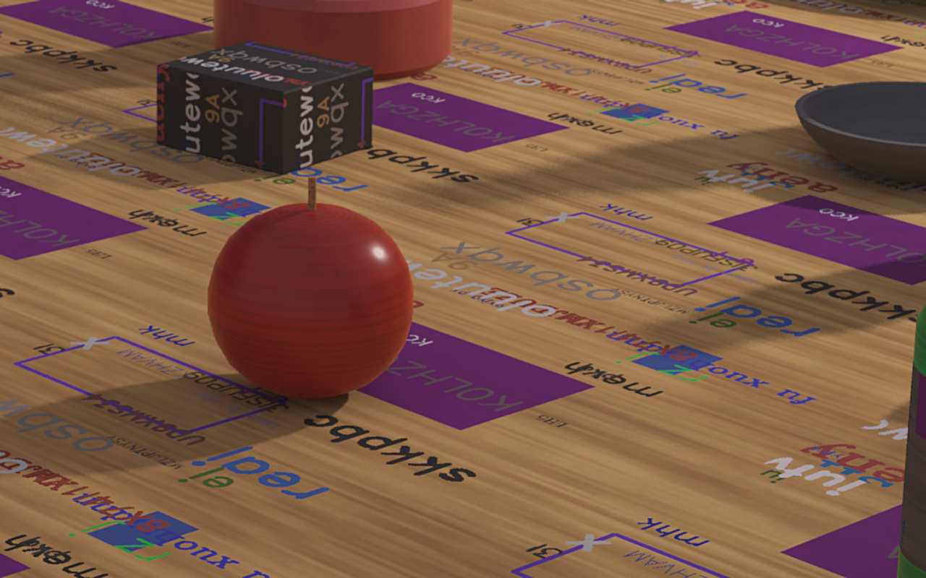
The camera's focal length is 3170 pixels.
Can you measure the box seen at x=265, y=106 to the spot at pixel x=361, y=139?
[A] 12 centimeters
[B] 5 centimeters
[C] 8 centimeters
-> B
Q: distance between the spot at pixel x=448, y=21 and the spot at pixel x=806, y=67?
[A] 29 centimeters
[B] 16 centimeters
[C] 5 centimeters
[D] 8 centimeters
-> B
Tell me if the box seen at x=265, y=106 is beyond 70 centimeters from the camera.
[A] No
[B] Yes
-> B
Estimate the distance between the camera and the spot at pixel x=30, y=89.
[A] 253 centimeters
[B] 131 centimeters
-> B
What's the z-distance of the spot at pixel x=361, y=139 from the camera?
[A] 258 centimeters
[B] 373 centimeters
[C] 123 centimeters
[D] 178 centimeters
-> C
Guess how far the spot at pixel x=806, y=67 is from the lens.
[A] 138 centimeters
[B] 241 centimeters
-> A
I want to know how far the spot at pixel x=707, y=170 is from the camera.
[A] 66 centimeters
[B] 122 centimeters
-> B
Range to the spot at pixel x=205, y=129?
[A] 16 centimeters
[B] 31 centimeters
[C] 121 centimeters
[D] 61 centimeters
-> C
